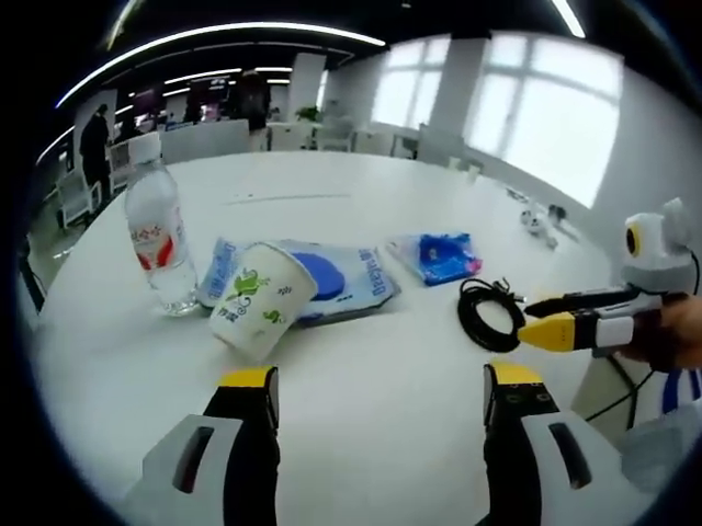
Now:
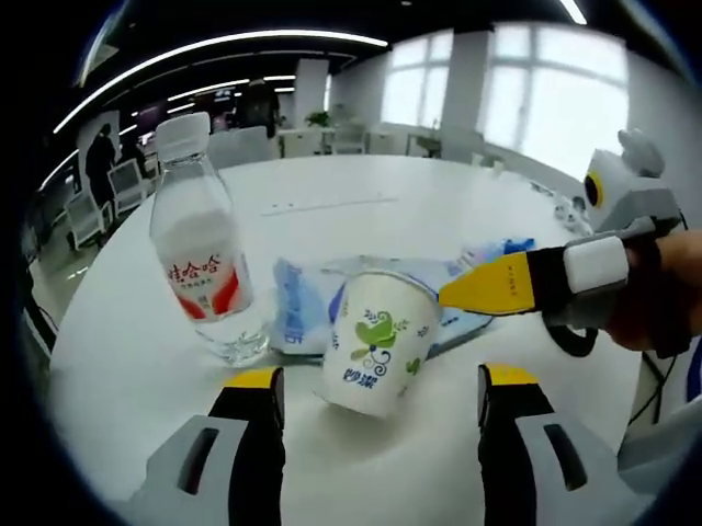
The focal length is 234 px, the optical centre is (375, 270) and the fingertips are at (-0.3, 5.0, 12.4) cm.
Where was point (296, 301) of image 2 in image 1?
[224, 270]
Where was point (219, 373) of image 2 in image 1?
[162, 320]
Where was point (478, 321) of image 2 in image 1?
[371, 301]
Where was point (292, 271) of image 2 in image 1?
[227, 248]
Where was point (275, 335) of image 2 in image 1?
[202, 293]
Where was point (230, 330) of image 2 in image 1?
[168, 282]
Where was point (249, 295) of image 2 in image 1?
[180, 255]
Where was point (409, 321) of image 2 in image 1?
[272, 280]
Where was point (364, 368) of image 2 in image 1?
[231, 307]
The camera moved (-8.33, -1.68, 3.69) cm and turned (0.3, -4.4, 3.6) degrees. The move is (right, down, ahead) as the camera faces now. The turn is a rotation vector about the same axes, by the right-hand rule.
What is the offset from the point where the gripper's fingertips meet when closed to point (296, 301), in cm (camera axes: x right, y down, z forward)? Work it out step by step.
In image 1: (224, 270)
Lens distortion: too large to triangulate
Depth ~ 20.2 cm
Right of the camera ~ -7.1 cm
Down from the camera ~ 2.9 cm
From the fingertips = (right, down, depth) - fingertips = (-7.1, 2.9, 20.2) - (-0.3, 5.0, 12.4) = (-6.8, -2.1, 7.8) cm
Would the fingertips close on that exact spot? no
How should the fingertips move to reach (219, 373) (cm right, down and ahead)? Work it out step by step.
In image 1: (162, 320)
Lens distortion: noticeable, but triangulation still works here
Without the rotation = (162, 320) rotated by (-0.3, 4.4, -3.6) degrees = (196, 330)
Disparity in y = 330 - 373 = -43 px
Pixels from centre = 330 - 270 = 60 px
Depth = (focal length * move down - pixels from centre * move ahead) / disparity = (234 * (-1.68) - 60 * 3.69) / (-43) = (-393.12 - 221.4) / (-43) = -614.52 / (-43) = 14.3 cm
Right of the camera ~ -12.5 cm
Down from the camera ~ 8.2 cm
From the fingertips = (right, down, depth) - fingertips = (-12.5, 8.2, 14.3) - (-0.3, 5.0, 12.4) = (-12.2, 3.2, 1.9) cm
Would the fingertips close on that exact spot? no
